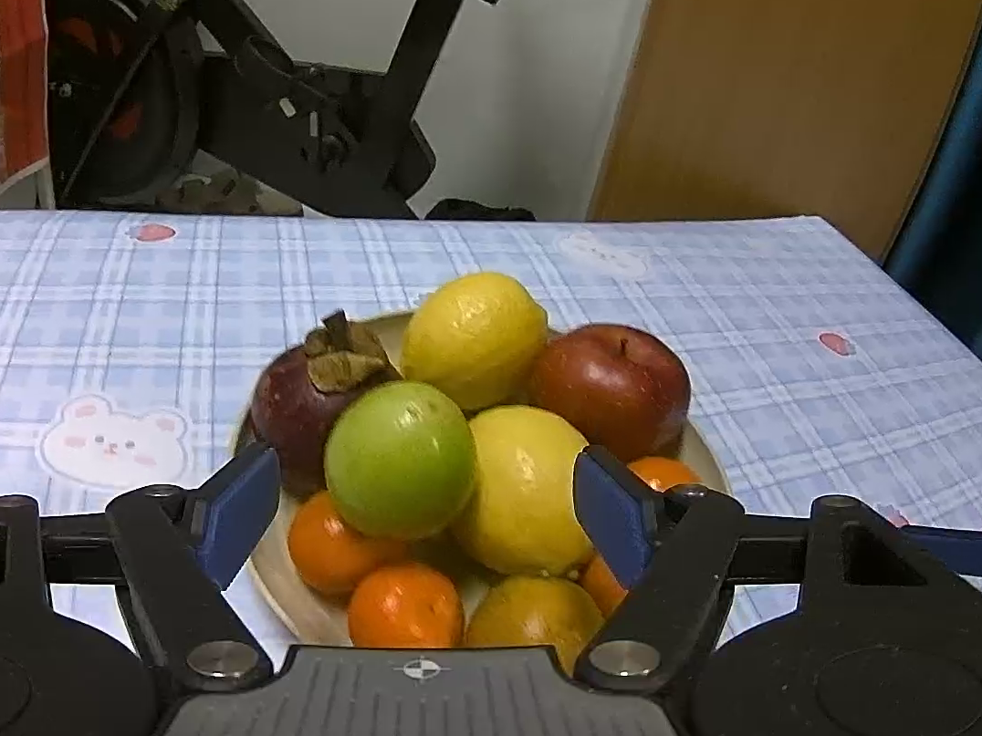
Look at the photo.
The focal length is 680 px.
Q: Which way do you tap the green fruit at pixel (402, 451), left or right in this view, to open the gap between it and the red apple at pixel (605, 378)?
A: Left
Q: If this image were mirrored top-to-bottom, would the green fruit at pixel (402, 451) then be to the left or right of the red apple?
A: Left
